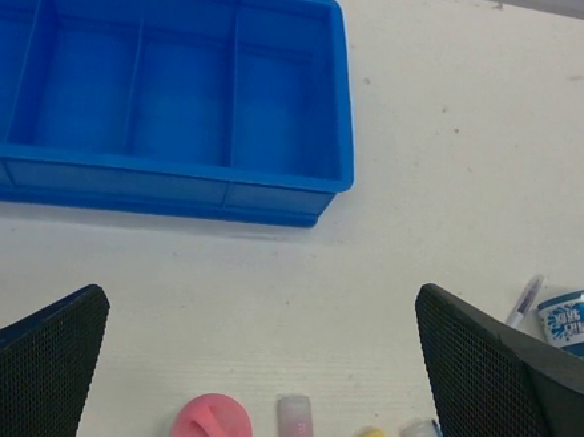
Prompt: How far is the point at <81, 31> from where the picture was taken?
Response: Roughly 19 inches from the viewpoint.

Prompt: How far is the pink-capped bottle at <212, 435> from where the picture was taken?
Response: Roughly 10 inches from the viewpoint.

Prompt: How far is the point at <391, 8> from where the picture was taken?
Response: Roughly 24 inches from the viewpoint.

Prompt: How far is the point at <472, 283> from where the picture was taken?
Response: Roughly 19 inches from the viewpoint.

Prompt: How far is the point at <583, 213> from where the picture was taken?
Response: Roughly 22 inches from the viewpoint.

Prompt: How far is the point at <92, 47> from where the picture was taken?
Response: Roughly 19 inches from the viewpoint.

